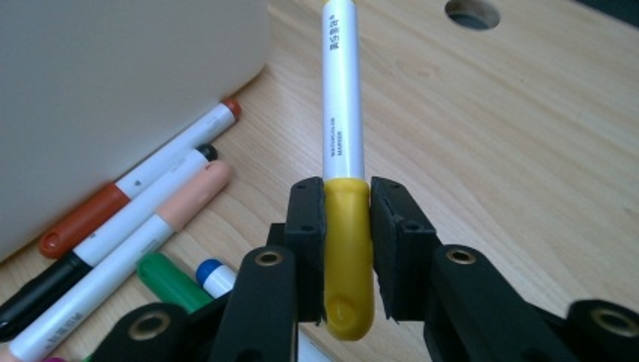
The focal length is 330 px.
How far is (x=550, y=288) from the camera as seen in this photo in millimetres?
177

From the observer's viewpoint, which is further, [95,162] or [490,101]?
[490,101]

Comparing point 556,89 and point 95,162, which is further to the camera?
point 556,89

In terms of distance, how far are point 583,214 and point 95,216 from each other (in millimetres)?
283

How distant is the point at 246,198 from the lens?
19.7cm

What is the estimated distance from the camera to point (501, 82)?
252mm

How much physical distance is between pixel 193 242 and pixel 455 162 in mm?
170

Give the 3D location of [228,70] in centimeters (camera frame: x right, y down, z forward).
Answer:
(-5.7, -7.0, 20.6)

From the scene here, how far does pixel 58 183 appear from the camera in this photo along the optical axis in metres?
0.16

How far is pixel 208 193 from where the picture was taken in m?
0.19

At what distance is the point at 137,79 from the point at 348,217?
0.432ft

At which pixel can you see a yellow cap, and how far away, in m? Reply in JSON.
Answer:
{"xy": [344, 187], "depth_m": 0.095}

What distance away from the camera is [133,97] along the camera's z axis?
163 millimetres

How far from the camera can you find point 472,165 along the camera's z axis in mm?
214

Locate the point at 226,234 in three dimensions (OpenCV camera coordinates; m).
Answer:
(-0.052, 0.030, 0.186)

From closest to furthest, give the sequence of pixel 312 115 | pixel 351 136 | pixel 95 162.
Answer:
pixel 351 136 < pixel 95 162 < pixel 312 115

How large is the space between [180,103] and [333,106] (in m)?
0.12

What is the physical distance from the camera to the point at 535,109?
240 mm
